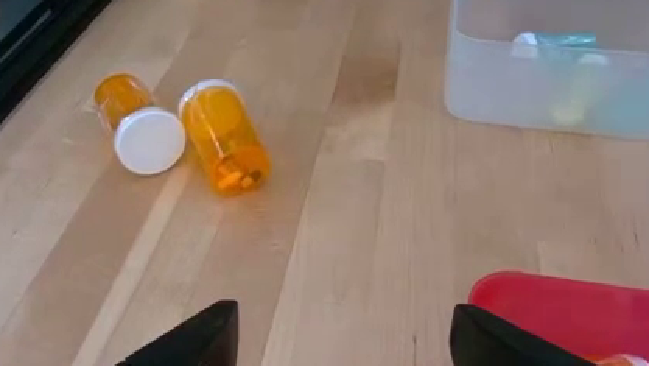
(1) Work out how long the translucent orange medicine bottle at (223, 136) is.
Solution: 78 mm
